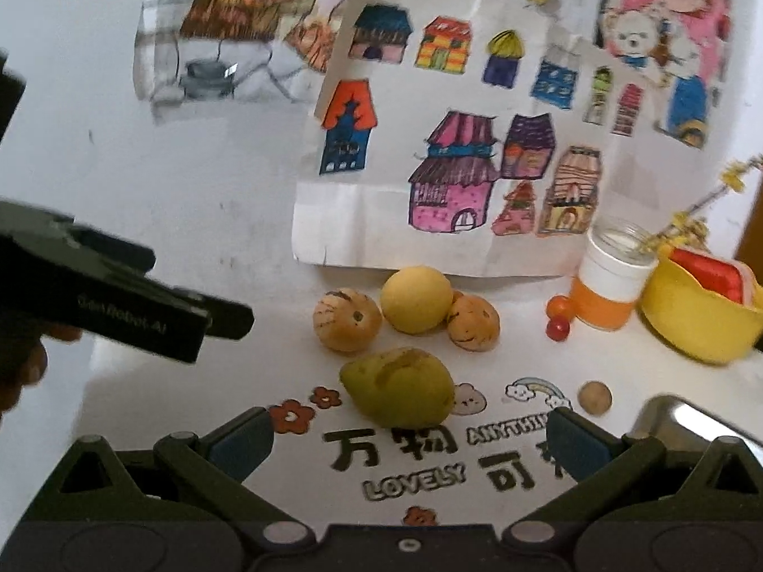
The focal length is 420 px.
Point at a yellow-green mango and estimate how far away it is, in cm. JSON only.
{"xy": [399, 387], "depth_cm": 24.9}
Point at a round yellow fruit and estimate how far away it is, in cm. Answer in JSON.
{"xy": [417, 298], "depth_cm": 34.9}
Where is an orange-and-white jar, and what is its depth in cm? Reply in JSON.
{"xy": [611, 282], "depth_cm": 40.8}
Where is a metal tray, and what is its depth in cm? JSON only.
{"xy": [681, 418], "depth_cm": 32.1}
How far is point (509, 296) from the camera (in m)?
0.458
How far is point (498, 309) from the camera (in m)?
0.439
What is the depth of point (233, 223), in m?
0.326
